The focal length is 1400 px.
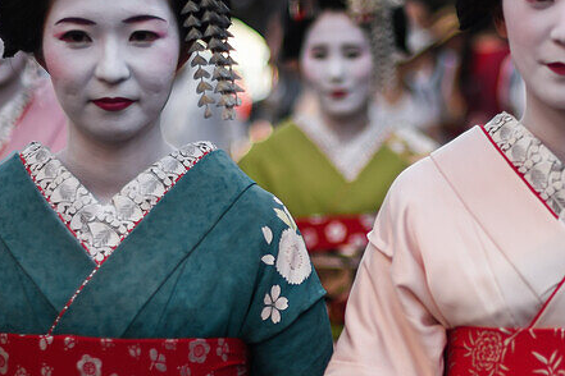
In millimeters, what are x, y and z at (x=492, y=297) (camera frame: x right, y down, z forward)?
(367, 191, 2417)

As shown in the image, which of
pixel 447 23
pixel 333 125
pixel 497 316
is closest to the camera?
pixel 497 316

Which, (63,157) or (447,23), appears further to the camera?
(447,23)

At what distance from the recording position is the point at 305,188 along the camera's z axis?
15.6 ft

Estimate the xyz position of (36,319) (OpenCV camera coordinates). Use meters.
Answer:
(-0.42, 0.23, 2.43)

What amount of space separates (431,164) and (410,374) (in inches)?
16.0

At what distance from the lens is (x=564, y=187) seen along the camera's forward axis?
251 cm

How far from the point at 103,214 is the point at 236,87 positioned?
357 millimetres

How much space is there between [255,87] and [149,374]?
1708 cm

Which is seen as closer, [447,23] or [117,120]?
[117,120]

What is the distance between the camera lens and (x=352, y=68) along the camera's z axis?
4901mm

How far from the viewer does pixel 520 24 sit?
2.53 meters

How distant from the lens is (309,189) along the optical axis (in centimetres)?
475

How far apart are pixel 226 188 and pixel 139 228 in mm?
188

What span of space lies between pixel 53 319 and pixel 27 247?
146mm

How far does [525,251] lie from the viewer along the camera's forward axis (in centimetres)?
244

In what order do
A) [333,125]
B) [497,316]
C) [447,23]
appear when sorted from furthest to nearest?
[447,23] → [333,125] → [497,316]

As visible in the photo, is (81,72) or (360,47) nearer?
(81,72)

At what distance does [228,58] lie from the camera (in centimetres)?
265

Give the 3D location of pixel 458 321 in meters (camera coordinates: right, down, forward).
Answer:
(0.31, 0.24, 2.47)

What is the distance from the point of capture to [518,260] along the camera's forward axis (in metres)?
2.43

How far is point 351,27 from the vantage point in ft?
16.3

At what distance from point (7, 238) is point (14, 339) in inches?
7.4
